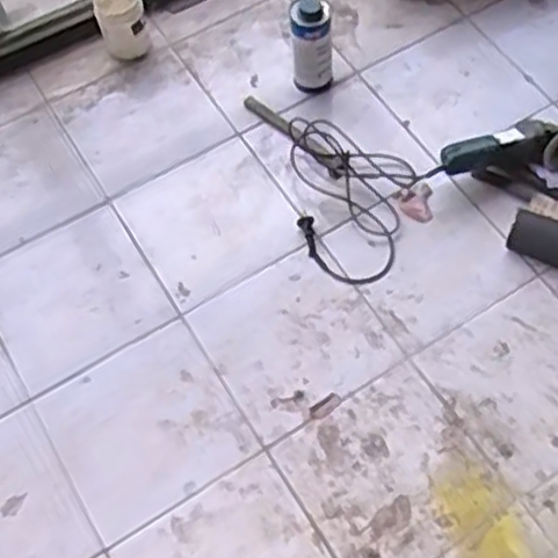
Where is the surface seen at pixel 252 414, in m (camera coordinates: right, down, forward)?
(-0.047, 0.244, 1.502)

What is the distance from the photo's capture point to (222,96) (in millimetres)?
1907

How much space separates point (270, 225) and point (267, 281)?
13.6 centimetres

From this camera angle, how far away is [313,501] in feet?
4.646

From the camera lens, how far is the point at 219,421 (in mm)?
1506

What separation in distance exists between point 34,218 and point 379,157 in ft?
2.501

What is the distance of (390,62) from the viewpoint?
1.876 meters

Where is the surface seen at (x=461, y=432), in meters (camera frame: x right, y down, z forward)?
(0.324, 0.272, 1.466)

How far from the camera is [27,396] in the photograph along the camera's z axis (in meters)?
1.590

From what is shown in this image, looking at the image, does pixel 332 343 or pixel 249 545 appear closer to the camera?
pixel 249 545

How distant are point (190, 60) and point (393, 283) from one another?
777 mm

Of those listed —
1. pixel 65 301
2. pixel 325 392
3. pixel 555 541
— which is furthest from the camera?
pixel 65 301

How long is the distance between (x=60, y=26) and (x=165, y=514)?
1203mm

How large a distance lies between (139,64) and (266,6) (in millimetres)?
347

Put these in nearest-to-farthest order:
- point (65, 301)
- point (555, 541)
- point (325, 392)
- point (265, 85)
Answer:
point (555, 541), point (325, 392), point (65, 301), point (265, 85)

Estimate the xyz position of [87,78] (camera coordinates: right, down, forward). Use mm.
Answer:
(-452, -476, 1973)

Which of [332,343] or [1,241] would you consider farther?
[1,241]

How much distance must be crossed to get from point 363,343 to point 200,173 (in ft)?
1.796

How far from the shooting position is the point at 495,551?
1354mm

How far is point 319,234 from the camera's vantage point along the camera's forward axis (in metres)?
1.687

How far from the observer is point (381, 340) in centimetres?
155.9

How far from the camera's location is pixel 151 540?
1.415 meters

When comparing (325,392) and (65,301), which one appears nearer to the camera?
(325,392)
